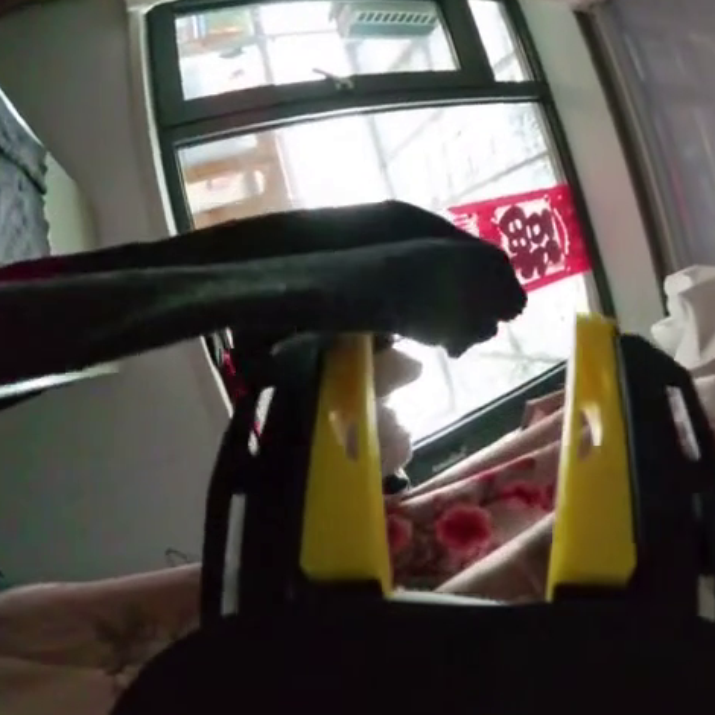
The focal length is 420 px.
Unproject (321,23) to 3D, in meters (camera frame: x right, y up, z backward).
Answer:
(-0.248, 1.380, -1.473)

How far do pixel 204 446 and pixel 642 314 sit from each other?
195.1 centimetres

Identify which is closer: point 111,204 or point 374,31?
point 111,204

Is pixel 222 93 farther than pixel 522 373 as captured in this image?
No

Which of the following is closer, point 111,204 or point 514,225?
point 111,204

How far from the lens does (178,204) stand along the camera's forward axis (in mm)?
1388

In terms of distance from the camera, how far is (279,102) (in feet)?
4.69

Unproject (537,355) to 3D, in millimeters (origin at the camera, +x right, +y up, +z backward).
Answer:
(865, 2, -1914)

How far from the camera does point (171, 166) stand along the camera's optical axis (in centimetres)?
137.2

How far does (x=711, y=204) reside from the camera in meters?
1.29

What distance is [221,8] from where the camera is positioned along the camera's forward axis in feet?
4.42

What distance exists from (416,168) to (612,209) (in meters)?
0.98

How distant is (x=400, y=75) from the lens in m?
1.52

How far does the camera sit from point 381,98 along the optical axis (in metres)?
1.52

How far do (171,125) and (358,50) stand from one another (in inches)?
32.88

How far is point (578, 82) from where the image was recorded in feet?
5.12

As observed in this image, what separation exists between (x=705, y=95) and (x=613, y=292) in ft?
3.57

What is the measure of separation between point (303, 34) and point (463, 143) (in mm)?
861

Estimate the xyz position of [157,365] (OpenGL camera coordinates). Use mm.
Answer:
(-533, -30, -1093)

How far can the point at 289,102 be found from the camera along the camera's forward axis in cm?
143.9

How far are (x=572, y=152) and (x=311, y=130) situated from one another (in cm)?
130.0
